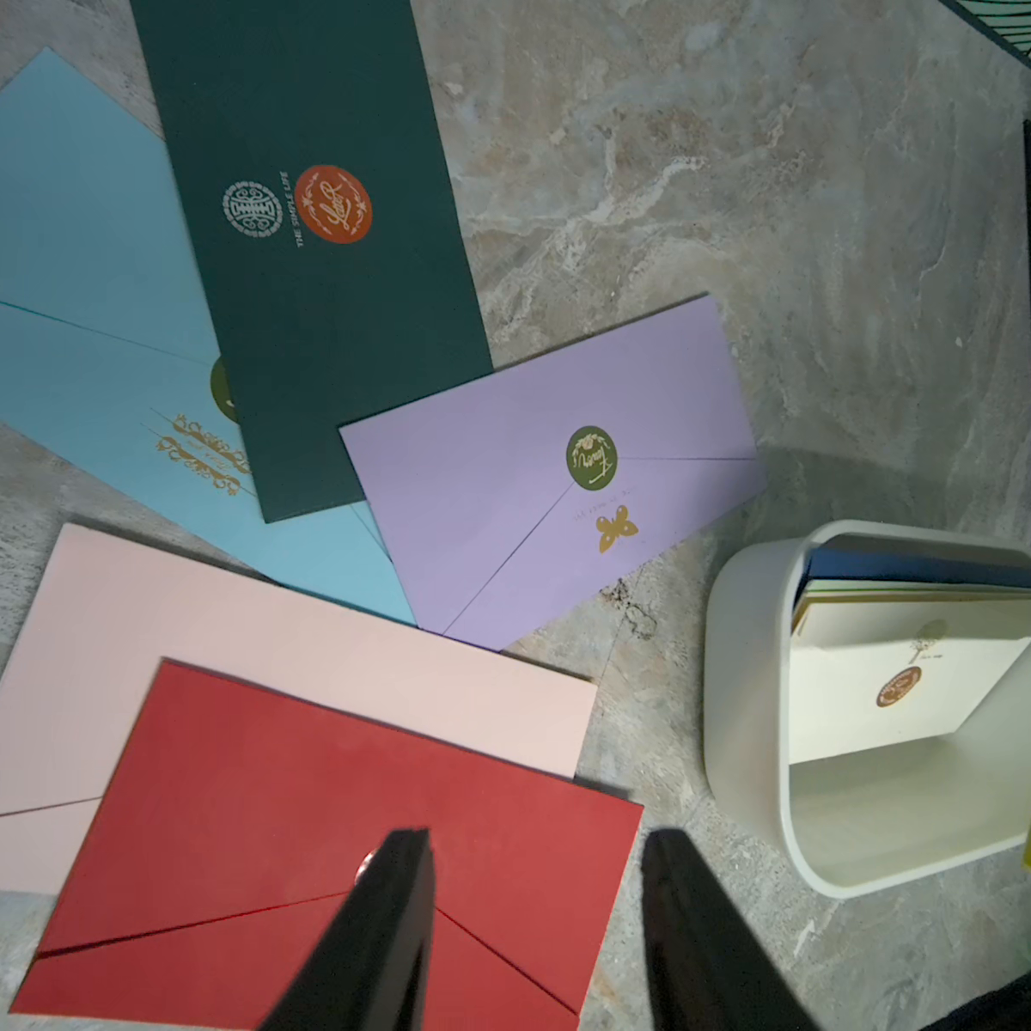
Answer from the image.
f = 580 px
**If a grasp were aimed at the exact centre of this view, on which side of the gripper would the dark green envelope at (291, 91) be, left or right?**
Left.

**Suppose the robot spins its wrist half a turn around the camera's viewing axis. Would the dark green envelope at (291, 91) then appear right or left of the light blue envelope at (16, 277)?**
Left.

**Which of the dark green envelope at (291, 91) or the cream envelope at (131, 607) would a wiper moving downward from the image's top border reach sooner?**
The dark green envelope.

